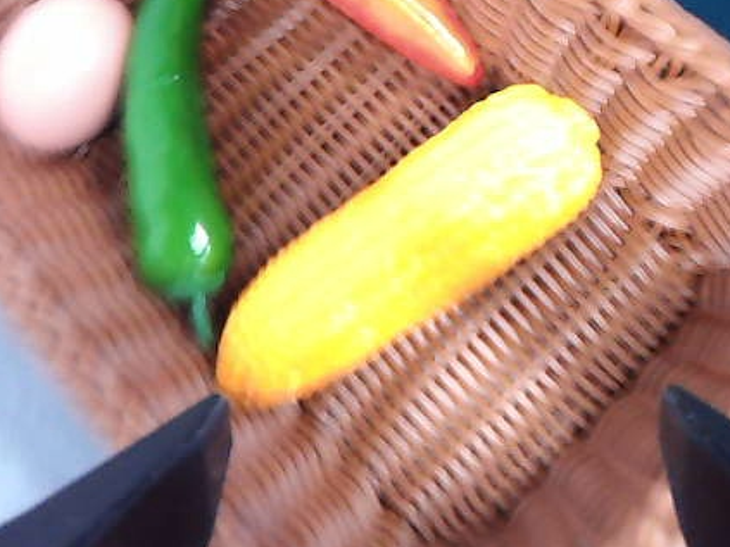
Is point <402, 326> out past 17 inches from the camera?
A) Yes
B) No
B)
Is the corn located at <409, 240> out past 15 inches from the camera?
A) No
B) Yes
A)
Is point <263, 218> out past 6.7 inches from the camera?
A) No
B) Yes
B)
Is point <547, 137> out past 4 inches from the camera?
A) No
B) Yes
B)
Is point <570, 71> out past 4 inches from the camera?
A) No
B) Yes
B)
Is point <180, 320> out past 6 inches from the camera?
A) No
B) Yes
B)
